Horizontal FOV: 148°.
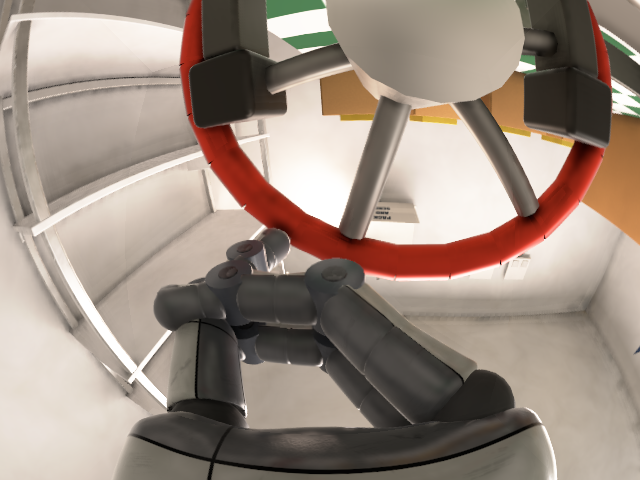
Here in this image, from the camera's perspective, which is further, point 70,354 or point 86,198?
point 70,354

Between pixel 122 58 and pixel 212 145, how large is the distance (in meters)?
0.959

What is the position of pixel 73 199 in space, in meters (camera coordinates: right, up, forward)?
(-0.585, 0.096, 0.375)

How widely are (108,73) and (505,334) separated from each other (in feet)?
10.413

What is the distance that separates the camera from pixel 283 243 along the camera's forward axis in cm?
12.5

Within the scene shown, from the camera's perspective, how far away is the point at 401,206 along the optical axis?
1608mm

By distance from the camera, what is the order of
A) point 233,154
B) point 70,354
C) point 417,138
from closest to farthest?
point 233,154 < point 70,354 < point 417,138

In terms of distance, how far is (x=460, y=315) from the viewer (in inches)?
78.95

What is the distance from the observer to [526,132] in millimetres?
564

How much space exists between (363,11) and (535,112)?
10.9 centimetres

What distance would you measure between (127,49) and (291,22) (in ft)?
2.107

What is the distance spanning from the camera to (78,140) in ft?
1.874

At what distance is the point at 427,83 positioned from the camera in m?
0.059

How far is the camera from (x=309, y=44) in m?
0.471

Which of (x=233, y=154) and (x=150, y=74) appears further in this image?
(x=150, y=74)

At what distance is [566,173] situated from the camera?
0.282 feet

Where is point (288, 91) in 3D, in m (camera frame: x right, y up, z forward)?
(-0.213, 1.006, 1.466)

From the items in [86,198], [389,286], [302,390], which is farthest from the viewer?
[389,286]

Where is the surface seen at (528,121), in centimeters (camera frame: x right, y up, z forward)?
(12.0, 6.8, 9.5)

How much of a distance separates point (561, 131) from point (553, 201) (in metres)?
0.041

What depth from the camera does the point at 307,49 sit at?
513mm

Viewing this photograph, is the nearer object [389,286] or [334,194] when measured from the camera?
[334,194]

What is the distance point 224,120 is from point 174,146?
1342 mm
